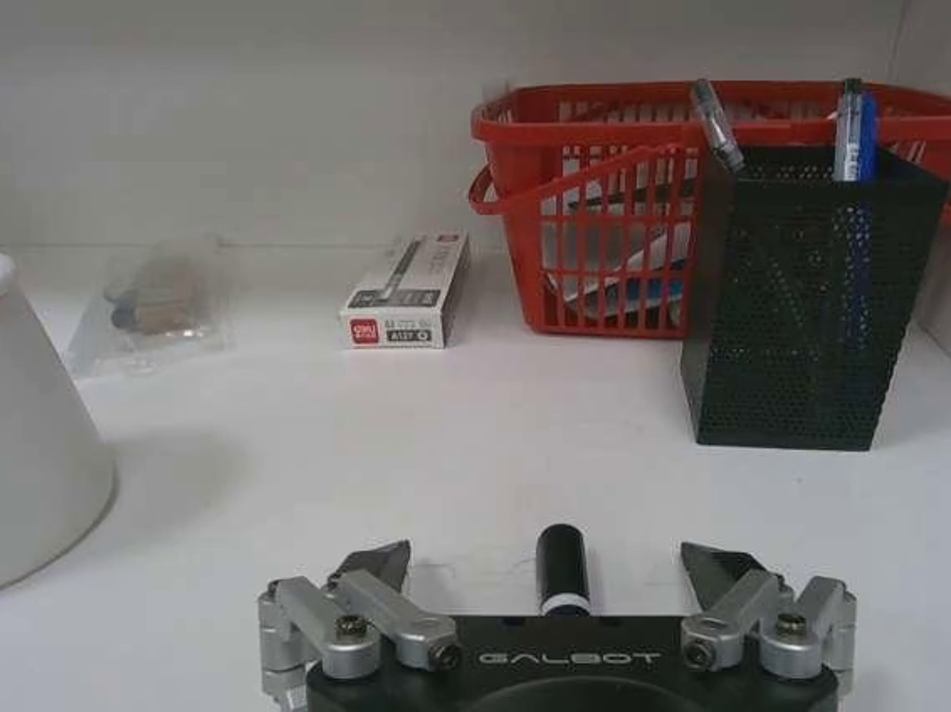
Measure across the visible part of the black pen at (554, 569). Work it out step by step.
True span ≈ 1.5 cm
Edge pixels: (536, 569), (585, 569)
Span in the image = 585 - 536 = 49 px
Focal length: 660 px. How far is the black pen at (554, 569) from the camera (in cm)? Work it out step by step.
Distance from the camera = focal length × true span / span in the image = 660 × 1.5 / 49 = 20.2 cm
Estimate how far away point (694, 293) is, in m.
0.294
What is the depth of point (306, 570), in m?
0.224
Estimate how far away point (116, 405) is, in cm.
32.4
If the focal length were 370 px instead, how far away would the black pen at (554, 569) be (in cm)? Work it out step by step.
Distance from the camera = focal length × true span / span in the image = 370 × 1.5 / 49 = 11.3 cm
